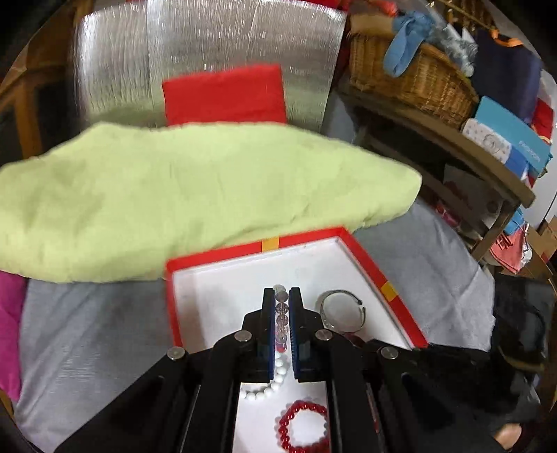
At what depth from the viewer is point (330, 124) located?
863 mm

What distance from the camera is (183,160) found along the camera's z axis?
11.73 inches

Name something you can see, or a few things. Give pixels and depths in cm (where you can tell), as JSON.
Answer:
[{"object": "clear-and-pink bead bracelet", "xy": [281, 319]}, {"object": "grey tablecloth", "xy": [87, 330]}, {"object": "wicker basket", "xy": [411, 76]}, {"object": "light green cloth roll", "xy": [195, 194], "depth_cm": 24.5}, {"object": "red bead bracelet", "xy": [303, 425]}, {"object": "red tray", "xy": [393, 299], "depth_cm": 25.1}]

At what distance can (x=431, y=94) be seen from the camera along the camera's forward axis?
0.38m

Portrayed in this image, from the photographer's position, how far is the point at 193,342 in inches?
7.95

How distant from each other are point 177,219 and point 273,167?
0.563 feet

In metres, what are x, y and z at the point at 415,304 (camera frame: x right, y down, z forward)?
(0.216, 0.103, 0.275)

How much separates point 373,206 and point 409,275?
13.7 centimetres

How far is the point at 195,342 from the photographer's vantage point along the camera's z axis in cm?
20.2

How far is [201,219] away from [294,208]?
5.52 inches

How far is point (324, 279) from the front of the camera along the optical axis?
0.28 metres

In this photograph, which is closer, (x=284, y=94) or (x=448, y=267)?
(x=448, y=267)

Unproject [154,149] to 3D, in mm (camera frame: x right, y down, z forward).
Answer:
(-230, -167, 324)

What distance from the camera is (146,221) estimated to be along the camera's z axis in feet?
0.68

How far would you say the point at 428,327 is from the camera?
0.25 m

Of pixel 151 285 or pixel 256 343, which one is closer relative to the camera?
pixel 256 343

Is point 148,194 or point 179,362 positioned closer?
point 179,362

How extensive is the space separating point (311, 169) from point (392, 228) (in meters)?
0.21
